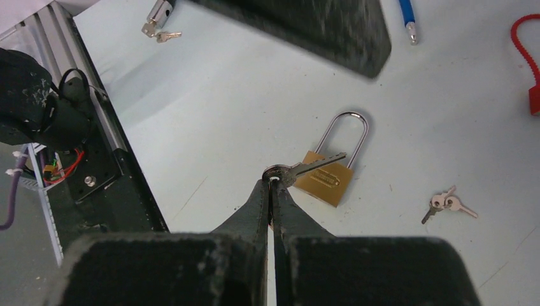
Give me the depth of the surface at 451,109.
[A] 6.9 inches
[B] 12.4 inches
B
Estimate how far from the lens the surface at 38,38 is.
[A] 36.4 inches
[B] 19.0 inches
B
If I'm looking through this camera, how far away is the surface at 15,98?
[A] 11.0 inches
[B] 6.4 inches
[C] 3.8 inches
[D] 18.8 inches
A
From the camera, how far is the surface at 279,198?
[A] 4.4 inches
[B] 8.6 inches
A
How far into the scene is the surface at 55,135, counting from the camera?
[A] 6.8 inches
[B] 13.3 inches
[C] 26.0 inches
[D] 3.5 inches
B
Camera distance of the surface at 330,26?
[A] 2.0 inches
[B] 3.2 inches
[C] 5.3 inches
B
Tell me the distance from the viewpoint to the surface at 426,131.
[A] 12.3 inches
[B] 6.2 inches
A
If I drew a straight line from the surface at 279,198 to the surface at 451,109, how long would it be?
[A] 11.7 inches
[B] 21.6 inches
A
